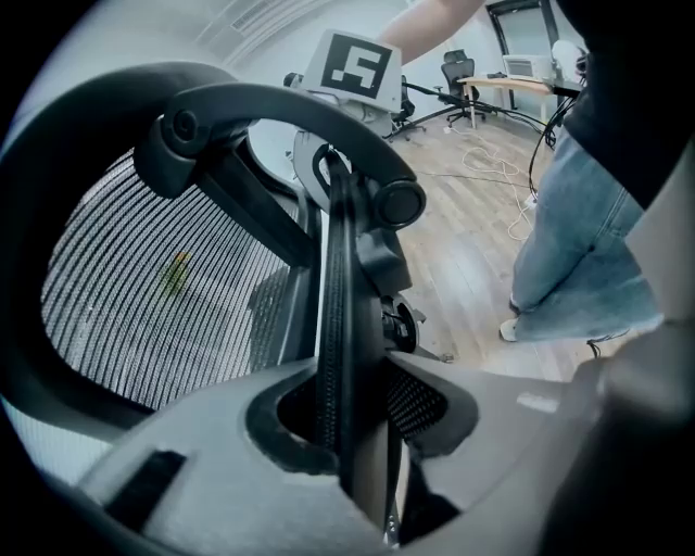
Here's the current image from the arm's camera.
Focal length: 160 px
Quick one: depth of the spot at x=262, y=156? Tell me briefly.
Answer:
The spot at x=262, y=156 sits 1.26 metres from the camera.
Is the spot at x=442, y=245 more than 2 metres from where the picture was taken? (Y/N)
Answer:
N
How much farther than the spot at x=489, y=210 is the spot at x=281, y=134 from the camera? Answer in a sentence.
Answer:
The extra depth of the spot at x=281, y=134 over the spot at x=489, y=210 is 0.83 metres.
Of the spot at x=451, y=280 and the spot at x=400, y=138, which is a longer way from the camera? Answer in a sentence.
Answer:
Of the spot at x=451, y=280 and the spot at x=400, y=138, the camera is farther from the spot at x=400, y=138.
Straight-line distance, the spot at x=262, y=156 to the spot at x=489, y=210? Answer in a sentence.
Answer:
The real-world distance between the spot at x=262, y=156 and the spot at x=489, y=210 is approximately 2.05 metres.
What's the z-distance of the spot at x=418, y=136 from the camera? Answer in a sentence.
Answer:
The camera is separated from the spot at x=418, y=136 by 2.13 metres.
